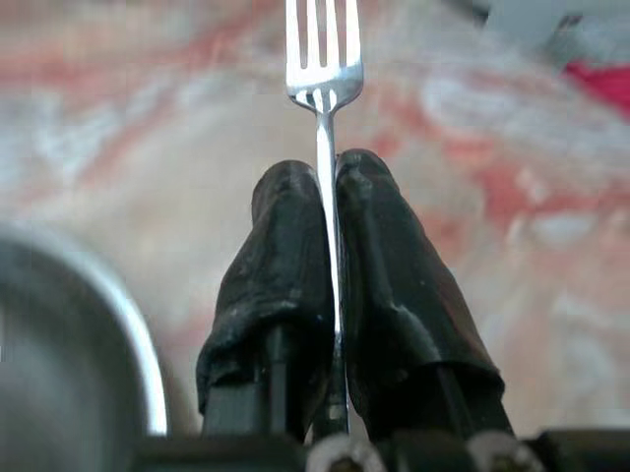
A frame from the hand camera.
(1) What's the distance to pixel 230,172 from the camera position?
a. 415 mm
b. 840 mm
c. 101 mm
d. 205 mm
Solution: d
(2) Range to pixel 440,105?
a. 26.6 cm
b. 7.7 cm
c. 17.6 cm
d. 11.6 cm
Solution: a
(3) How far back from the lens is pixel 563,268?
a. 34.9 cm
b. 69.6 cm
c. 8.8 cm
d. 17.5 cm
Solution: d
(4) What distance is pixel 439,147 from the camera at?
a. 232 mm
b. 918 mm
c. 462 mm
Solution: a
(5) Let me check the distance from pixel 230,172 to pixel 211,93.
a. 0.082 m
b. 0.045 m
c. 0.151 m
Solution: a
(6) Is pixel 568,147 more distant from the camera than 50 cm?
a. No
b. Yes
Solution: a
